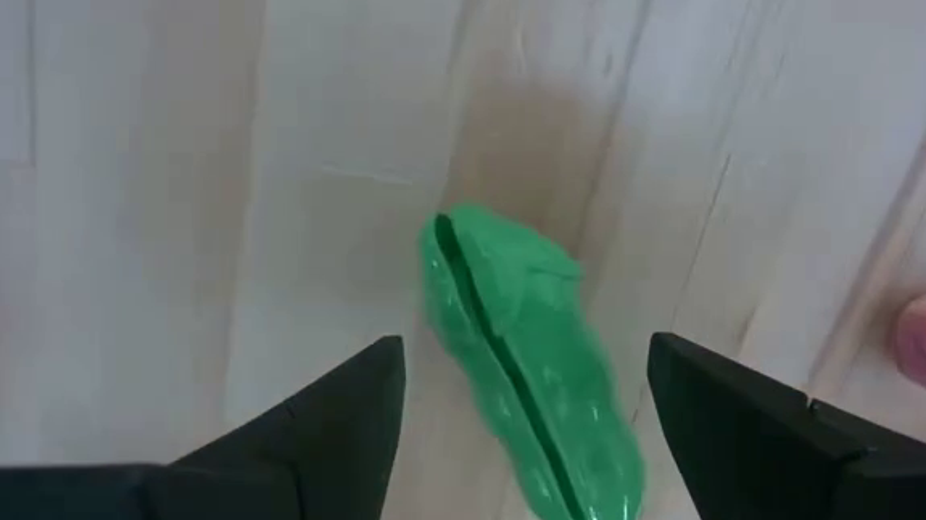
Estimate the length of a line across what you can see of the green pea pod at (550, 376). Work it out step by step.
Real size ~ 3.1 cm
Edges: (476, 400), (606, 358)
Apparent size = sqrt((606 - 476)**2 + (400 - 358)**2) = 137 px
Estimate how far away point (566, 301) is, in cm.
11.2
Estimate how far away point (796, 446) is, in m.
0.064
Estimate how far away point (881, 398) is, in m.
0.153
